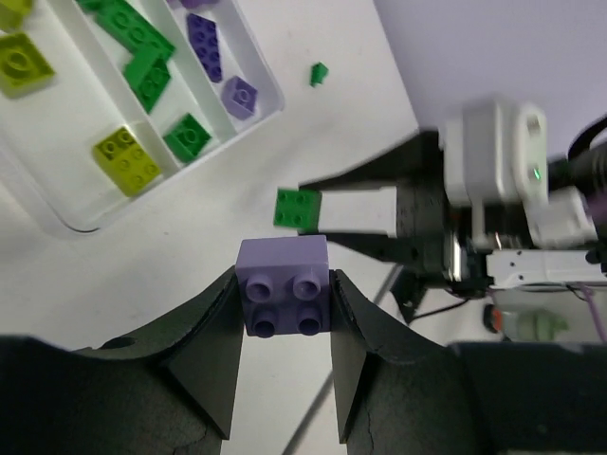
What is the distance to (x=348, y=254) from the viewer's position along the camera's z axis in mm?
553

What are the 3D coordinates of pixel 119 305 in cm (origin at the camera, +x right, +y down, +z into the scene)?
(-15.3, 6.4, 30.9)

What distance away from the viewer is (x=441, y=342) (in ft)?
2.551

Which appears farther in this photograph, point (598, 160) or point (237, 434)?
point (237, 434)

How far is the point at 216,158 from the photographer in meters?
0.396

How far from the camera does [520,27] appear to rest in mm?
632

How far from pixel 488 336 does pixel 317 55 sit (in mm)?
845

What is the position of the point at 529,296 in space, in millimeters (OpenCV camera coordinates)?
(660, 193, 1067)

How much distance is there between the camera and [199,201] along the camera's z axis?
0.375 metres

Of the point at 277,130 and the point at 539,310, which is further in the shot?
the point at 539,310

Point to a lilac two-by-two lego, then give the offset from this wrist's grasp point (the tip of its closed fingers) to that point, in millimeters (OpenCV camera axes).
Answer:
(283, 289), offset (-1, 3, -21)

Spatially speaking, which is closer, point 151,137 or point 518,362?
point 518,362

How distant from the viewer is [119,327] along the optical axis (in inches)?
12.09

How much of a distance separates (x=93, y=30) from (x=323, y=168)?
321 millimetres

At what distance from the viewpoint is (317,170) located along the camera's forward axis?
0.519 m

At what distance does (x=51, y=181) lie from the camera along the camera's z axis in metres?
0.276

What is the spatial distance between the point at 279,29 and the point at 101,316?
40.9 centimetres

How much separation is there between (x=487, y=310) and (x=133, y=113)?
95.4 centimetres
